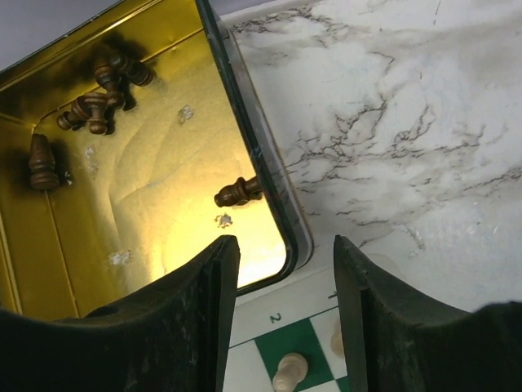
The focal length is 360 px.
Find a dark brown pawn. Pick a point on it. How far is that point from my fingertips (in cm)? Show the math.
Where the fingertips would meet: at (284, 243), depth ~ 14.9 cm
Dark brown pawn: at (42, 161), depth ~ 24.3 cm
Ahead = object depth - fingertip depth = 24.3 - 14.9 = 9.4 cm
Right of the fingertips ~ -17.2 cm
Down from the fingertips ~ -4.5 cm
Straight-line distance = sqrt(ahead**2 + right**2 + down**2) = sqrt(9.4**2 + (-17.2)**2 + (-4.5)**2) = 20.1 cm
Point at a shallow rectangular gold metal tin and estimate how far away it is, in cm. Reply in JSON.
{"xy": [85, 240], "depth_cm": 24.7}
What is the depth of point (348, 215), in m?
0.209
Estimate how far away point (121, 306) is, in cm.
7.6
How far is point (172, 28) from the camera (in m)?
0.227
